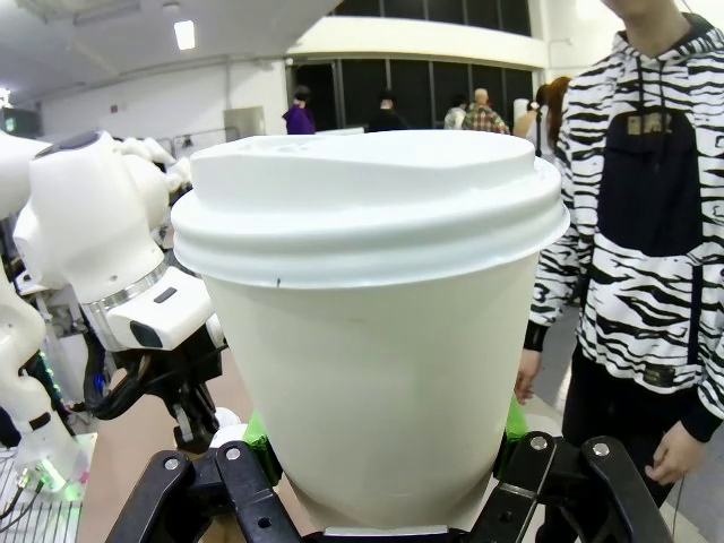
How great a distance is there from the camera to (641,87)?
39.9 cm

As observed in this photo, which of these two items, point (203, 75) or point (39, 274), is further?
point (203, 75)

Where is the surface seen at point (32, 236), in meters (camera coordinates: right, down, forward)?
(-0.252, -0.033, 0.242)

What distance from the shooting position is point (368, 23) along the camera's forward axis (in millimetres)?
5420

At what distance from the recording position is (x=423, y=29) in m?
5.640

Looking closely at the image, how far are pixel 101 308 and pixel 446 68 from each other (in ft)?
22.384

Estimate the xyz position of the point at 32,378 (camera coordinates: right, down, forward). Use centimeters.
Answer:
(-70.5, 20.9, 66.1)

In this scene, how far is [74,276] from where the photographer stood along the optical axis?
0.268 metres

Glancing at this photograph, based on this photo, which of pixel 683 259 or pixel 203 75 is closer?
pixel 683 259

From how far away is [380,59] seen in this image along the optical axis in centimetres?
576.2

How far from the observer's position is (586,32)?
4.919m

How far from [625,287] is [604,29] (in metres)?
6.466

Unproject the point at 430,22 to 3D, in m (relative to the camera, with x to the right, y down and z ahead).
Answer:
(1.094, -4.122, 5.619)

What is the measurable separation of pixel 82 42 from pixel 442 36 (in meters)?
5.217

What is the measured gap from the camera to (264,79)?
558.3 centimetres

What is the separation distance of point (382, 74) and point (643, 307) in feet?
20.639

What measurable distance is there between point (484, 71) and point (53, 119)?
22.915ft

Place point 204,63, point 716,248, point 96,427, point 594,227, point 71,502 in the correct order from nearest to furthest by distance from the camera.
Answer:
point 716,248 → point 594,227 → point 71,502 → point 96,427 → point 204,63

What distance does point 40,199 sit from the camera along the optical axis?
0.240 meters

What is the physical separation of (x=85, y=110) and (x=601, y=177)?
6.644m

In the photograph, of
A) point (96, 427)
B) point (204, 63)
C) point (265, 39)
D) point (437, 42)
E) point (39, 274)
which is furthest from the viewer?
point (437, 42)

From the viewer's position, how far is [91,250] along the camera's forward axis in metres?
0.266

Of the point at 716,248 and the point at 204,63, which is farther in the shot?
the point at 204,63
